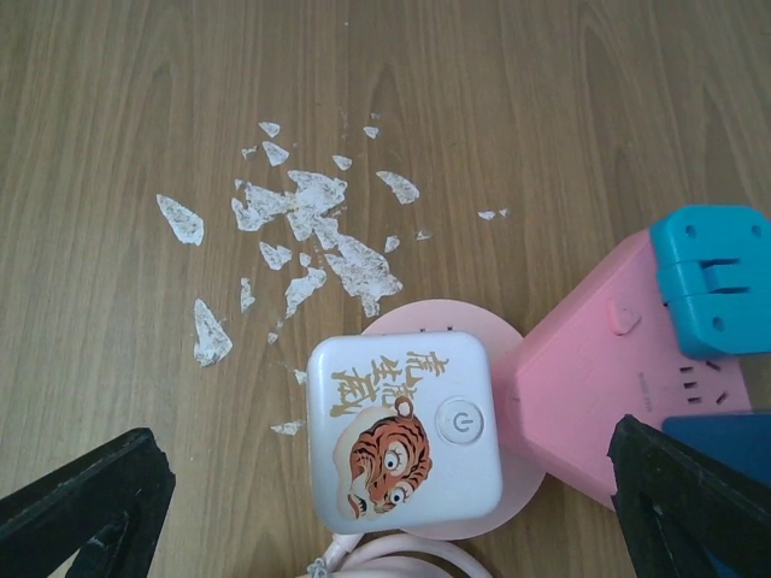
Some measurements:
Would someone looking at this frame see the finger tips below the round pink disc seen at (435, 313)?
yes
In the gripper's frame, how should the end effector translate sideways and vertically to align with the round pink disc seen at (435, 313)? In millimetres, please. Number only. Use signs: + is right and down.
21, 30
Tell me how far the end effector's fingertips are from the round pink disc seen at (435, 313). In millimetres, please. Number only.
119
